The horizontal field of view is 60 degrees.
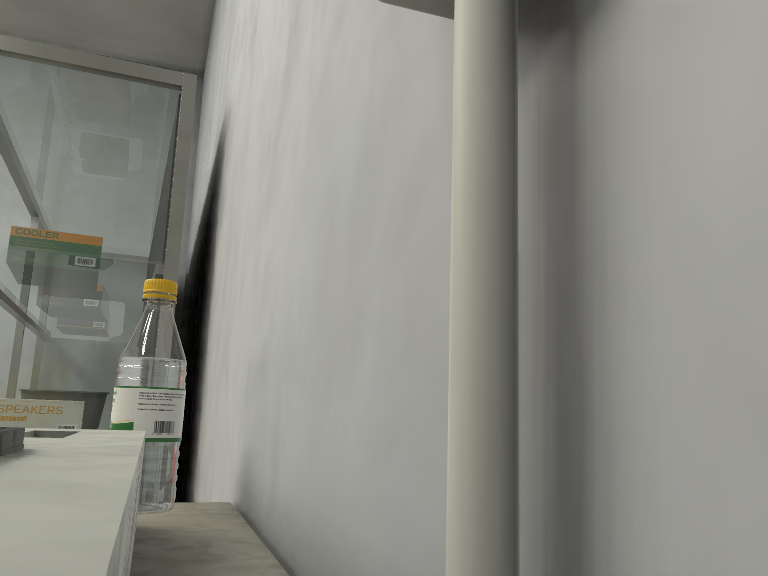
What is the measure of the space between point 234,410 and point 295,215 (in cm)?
34.3

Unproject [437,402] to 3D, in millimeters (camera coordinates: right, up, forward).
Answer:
(18, -39, 222)

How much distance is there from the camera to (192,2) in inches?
109.98

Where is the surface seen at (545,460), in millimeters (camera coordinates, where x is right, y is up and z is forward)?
(39, -42, 159)

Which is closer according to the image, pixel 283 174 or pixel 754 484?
pixel 754 484

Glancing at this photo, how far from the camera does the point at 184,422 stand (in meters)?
1.90

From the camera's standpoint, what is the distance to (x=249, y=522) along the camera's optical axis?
58.4cm

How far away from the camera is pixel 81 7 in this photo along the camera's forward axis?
285.6 centimetres

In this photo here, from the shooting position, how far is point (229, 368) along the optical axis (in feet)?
2.84

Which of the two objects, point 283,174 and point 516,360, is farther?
point 283,174

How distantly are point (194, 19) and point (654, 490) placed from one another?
3.18 m

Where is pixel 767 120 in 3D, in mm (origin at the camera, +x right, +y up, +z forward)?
(63, 27, 108)

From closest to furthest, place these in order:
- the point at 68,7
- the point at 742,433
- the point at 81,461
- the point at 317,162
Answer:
the point at 742,433, the point at 81,461, the point at 317,162, the point at 68,7

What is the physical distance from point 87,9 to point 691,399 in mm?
3302

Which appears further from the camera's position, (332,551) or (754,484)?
(332,551)

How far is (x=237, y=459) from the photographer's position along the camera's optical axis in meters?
0.70

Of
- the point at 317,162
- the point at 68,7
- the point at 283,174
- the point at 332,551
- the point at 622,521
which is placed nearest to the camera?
the point at 622,521

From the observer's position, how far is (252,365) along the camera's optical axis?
660mm

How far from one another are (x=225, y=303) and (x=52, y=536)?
3.047ft

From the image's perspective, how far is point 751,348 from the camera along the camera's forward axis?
0.11 m

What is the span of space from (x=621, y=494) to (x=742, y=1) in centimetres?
9.4

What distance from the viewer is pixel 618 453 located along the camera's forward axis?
0.13m

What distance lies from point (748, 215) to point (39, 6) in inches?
133.22
